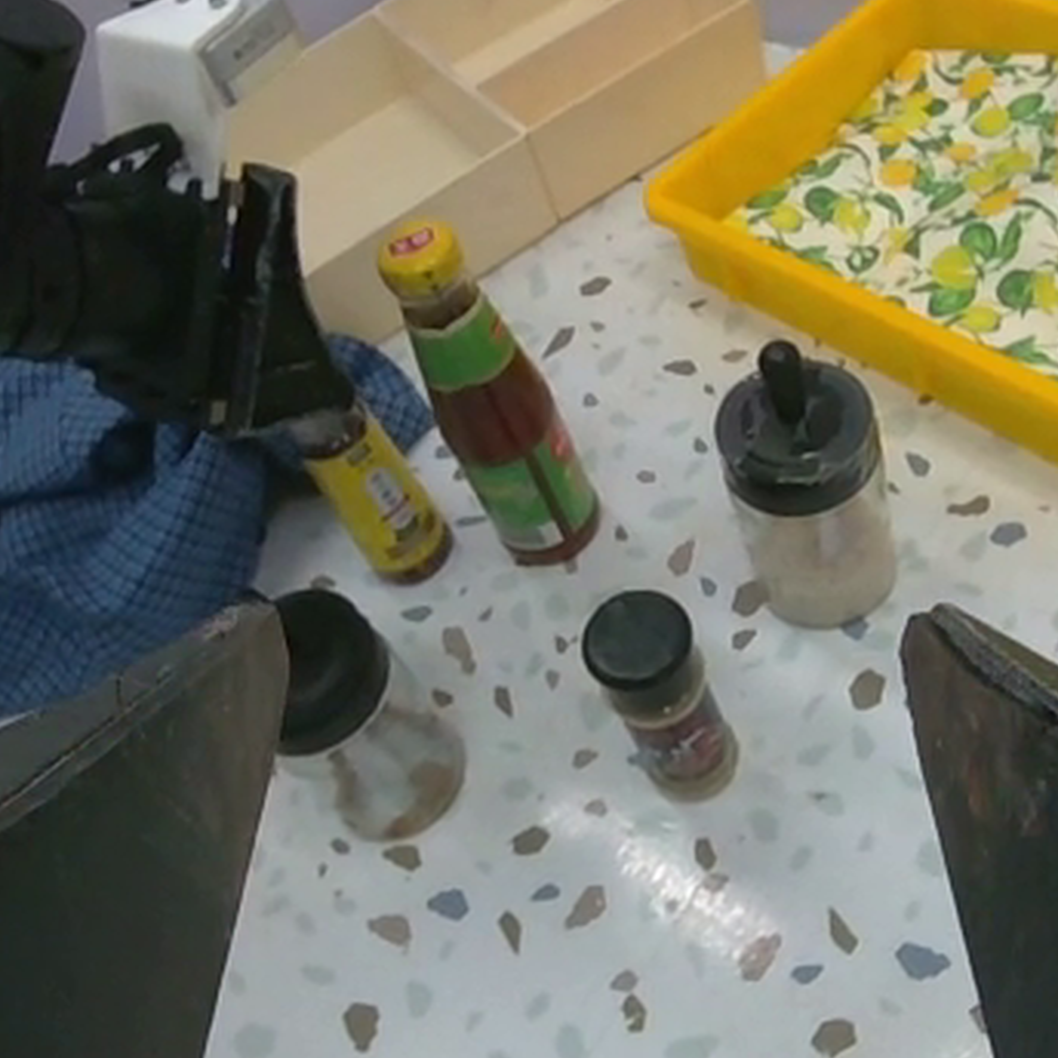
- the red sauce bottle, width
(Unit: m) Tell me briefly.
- Around 0.049 meters, I'd say.
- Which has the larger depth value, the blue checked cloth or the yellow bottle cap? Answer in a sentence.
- It would be the blue checked cloth.
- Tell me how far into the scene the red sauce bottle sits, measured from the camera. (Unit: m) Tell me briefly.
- About 0.515 meters from the camera.
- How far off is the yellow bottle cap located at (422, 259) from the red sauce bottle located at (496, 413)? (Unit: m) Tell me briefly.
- About 0.081 meters, straight-line.
